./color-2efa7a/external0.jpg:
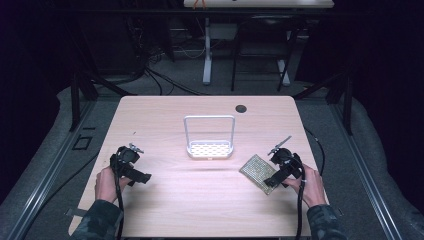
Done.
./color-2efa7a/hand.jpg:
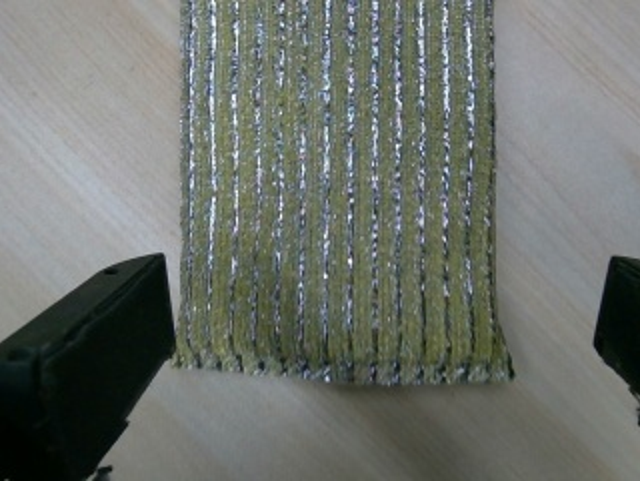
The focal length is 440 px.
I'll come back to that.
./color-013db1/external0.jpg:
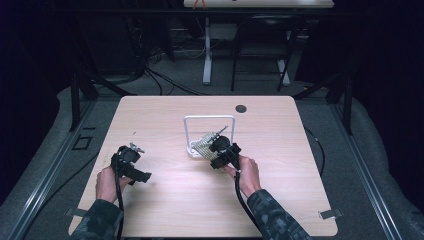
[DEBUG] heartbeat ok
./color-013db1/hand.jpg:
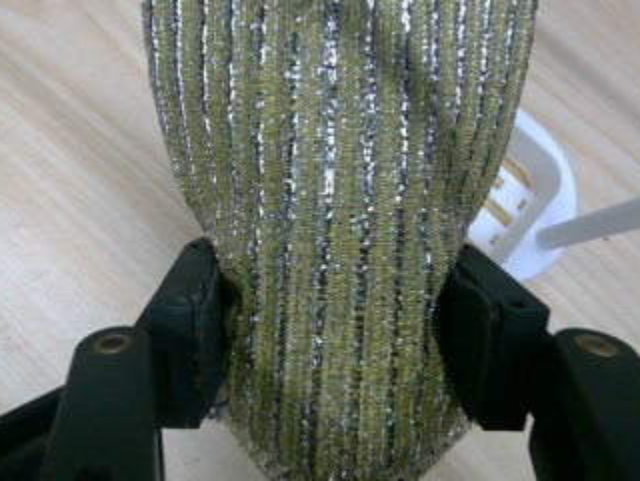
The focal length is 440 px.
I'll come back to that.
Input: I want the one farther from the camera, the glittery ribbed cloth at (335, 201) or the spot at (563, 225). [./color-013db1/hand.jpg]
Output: It would be the spot at (563, 225).
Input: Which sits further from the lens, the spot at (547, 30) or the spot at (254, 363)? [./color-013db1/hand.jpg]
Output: The spot at (547, 30).
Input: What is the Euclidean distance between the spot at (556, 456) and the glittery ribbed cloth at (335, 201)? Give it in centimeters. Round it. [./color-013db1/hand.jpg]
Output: Around 5 centimeters.
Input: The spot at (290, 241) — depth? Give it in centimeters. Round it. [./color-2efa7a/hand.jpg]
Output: Its depth is about 13 centimeters.
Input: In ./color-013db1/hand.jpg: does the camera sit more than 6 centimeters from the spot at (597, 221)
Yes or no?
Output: Yes.
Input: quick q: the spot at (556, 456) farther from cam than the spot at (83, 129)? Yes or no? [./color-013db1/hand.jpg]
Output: No.
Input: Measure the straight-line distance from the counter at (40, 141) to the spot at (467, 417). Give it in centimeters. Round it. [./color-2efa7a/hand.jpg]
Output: 15 centimeters or so.
